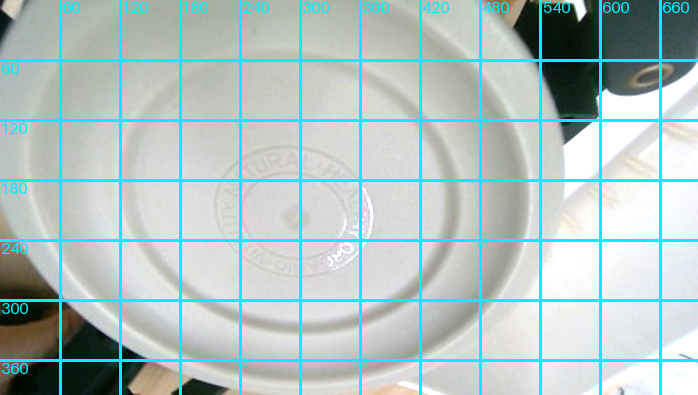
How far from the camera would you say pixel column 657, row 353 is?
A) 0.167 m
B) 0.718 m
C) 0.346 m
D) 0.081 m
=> A
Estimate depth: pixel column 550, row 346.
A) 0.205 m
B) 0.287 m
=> A
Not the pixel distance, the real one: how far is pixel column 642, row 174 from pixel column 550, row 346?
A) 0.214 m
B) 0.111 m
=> B
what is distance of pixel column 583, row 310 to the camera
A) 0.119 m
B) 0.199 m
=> B
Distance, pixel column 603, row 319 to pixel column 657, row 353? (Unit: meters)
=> 0.025 m
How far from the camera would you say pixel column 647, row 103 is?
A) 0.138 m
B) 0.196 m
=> B
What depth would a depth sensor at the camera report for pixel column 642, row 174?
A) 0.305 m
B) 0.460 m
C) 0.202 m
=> C
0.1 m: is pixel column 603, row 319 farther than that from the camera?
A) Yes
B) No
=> A
